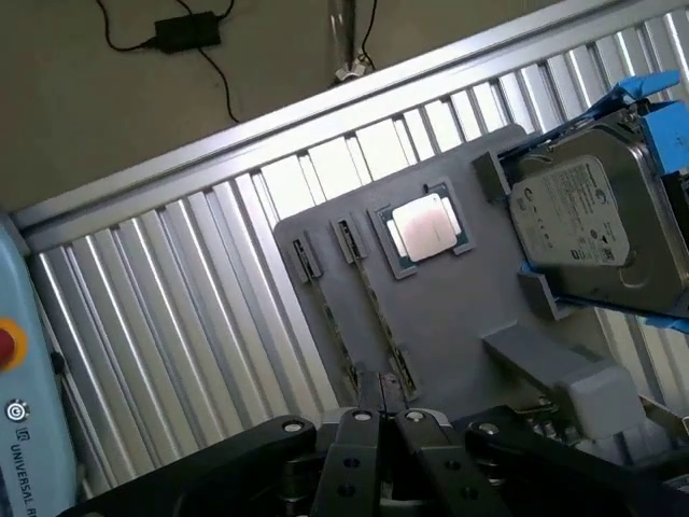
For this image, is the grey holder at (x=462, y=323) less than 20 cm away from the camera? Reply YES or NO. NO
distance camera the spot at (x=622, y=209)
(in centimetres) From where the picture was taken, the spot at (x=622, y=209) is about 19.8 cm away.
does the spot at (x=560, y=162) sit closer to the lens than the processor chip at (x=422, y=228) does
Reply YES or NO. YES
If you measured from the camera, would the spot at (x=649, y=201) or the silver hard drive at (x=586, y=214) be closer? Out of the spot at (x=649, y=201) and the silver hard drive at (x=586, y=214), closest to the camera is the spot at (x=649, y=201).
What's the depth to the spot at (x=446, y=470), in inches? The range from the camera to the spot at (x=446, y=470) is 3.2 in.
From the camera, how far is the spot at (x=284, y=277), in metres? The estimated depth of the spot at (x=284, y=277) from the camera is 0.334 m.
